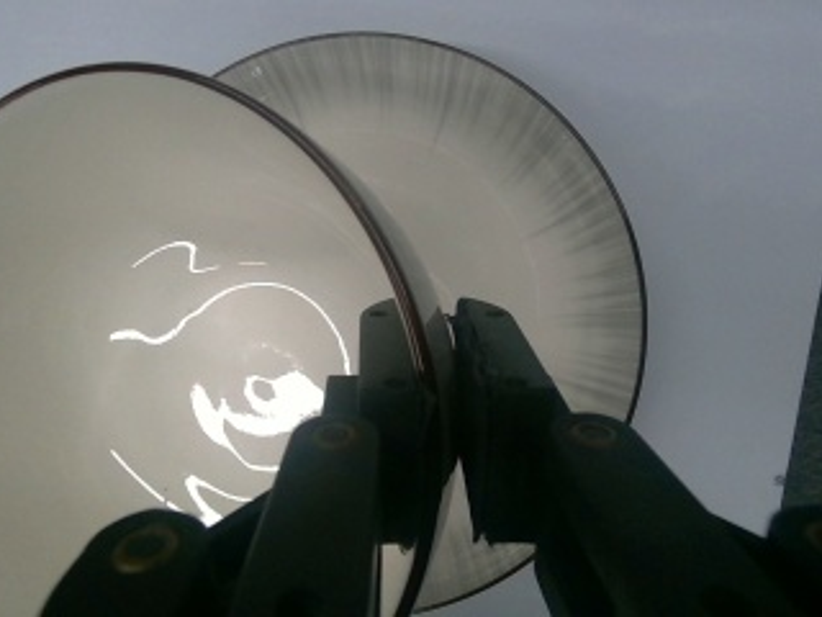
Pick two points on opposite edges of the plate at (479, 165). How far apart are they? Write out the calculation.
Physical size ≈ 14.3 cm
Edge pixels: (333, 37), (643, 355)
Size in pixels = √((643 − 333)² + (355 − 37)²) = 444 px
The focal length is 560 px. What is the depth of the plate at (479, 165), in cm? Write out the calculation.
Depth = focal length × physical size / size in pixels = 560 × 14.3 / 444 = 18.0 cm
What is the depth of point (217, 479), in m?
0.170
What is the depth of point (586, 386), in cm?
18.3
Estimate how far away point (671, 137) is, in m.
0.188
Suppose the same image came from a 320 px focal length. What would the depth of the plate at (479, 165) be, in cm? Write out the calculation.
Depth = focal length × physical size / size in pixels = 320 × 14.3 / 444 = 10.3 cm
